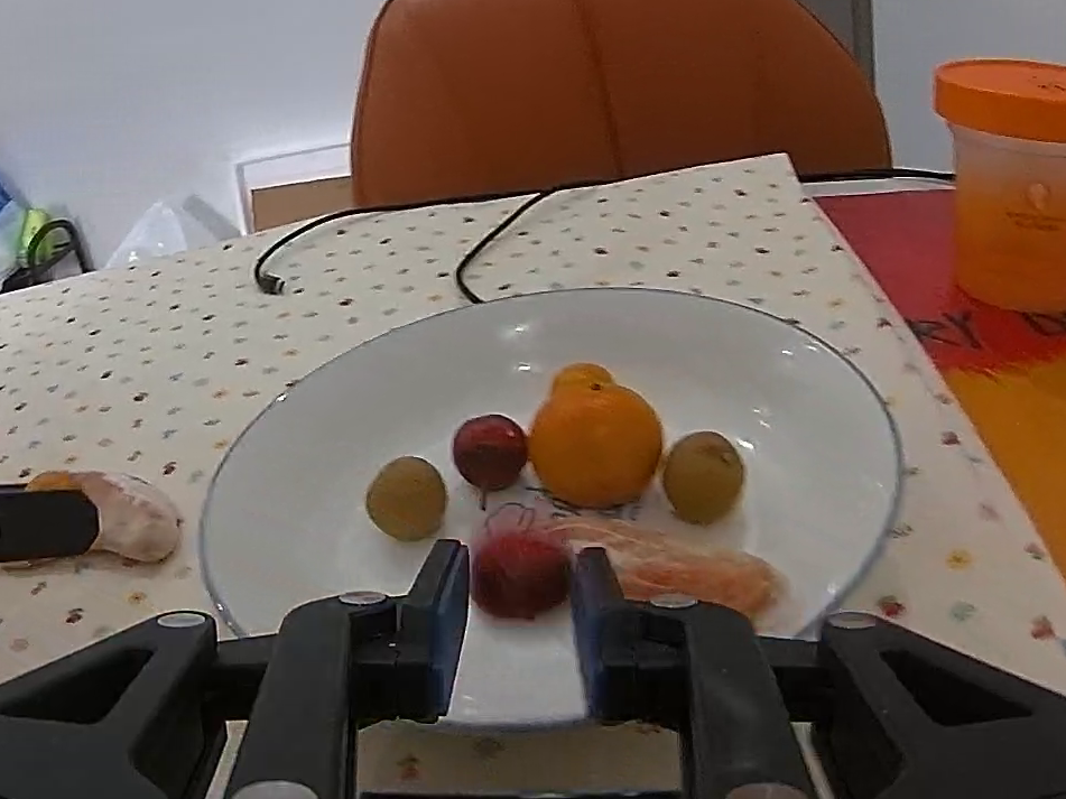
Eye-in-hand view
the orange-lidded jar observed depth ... 0.318 m.
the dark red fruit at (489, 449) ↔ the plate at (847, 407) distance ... 0.116 m.
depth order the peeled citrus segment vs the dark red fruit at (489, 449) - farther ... The dark red fruit.
